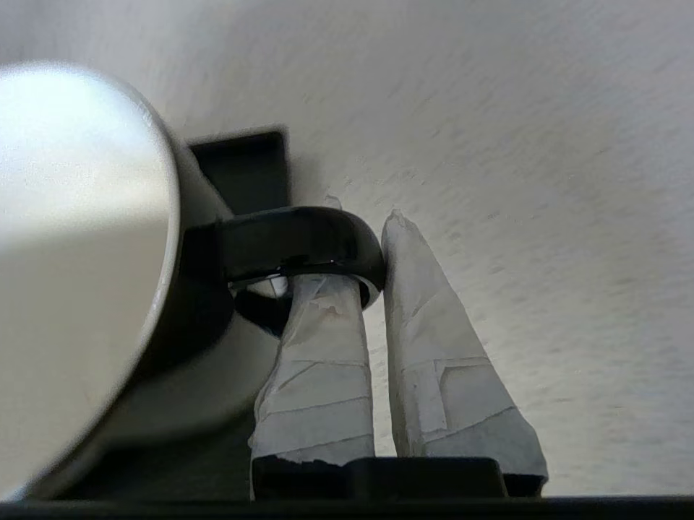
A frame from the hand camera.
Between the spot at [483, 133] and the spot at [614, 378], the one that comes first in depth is the spot at [614, 378].
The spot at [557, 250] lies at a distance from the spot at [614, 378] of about 57 mm.
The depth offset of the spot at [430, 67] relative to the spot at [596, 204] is 45 mm.
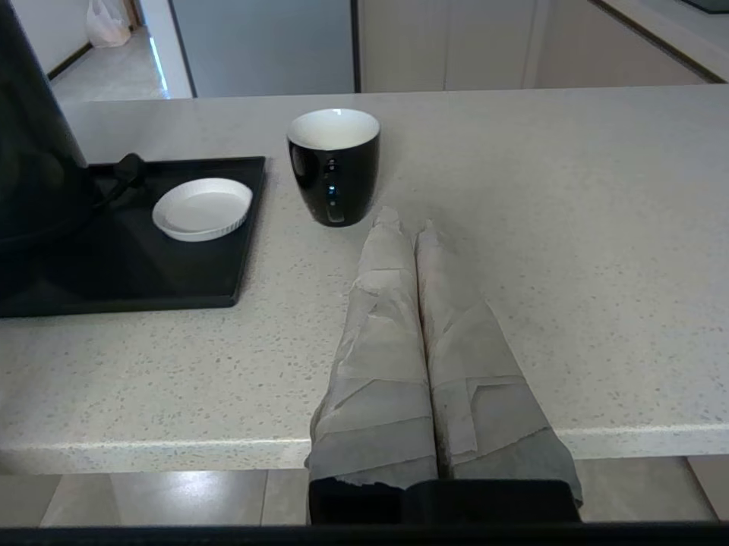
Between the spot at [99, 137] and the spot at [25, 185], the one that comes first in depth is the spot at [25, 185].
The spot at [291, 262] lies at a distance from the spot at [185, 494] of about 838 mm.
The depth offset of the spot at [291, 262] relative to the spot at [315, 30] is -1101 mm.
